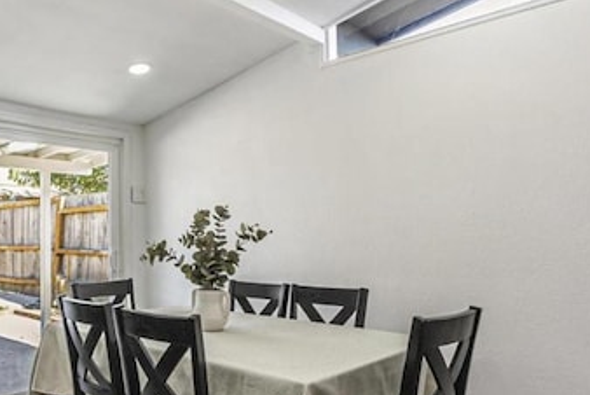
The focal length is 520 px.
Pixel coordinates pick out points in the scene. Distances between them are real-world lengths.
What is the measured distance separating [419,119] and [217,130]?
1.51 meters

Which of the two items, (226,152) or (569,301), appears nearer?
(569,301)

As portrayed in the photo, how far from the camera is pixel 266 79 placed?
12.0 feet

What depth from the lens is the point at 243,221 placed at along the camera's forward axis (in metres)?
3.71

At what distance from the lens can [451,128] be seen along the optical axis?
2956mm

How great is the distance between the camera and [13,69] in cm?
296

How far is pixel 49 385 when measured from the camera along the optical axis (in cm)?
225

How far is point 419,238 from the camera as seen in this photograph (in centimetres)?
300

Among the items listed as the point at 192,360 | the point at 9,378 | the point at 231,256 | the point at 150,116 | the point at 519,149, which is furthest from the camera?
the point at 150,116

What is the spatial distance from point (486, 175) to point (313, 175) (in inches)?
39.2

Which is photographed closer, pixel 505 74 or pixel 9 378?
pixel 505 74

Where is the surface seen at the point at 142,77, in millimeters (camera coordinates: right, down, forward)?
(-1054, -816, 3496)

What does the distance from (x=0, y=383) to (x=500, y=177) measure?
133 inches

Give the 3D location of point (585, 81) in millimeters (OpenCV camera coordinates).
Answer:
(1247, -501, 2646)

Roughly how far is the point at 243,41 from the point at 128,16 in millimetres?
806

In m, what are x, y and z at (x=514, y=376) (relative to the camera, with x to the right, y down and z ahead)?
(1.03, 0.88, 2.73)

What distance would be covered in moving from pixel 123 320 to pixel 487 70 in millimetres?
2181

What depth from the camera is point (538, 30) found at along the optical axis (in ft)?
9.05

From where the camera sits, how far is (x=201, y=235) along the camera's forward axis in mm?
2299

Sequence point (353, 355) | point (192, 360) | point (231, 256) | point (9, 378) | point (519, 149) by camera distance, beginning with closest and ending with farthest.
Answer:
point (192, 360), point (353, 355), point (231, 256), point (519, 149), point (9, 378)

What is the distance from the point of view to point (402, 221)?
3.06 meters

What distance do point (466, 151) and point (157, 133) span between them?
2455 millimetres

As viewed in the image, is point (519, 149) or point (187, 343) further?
point (519, 149)
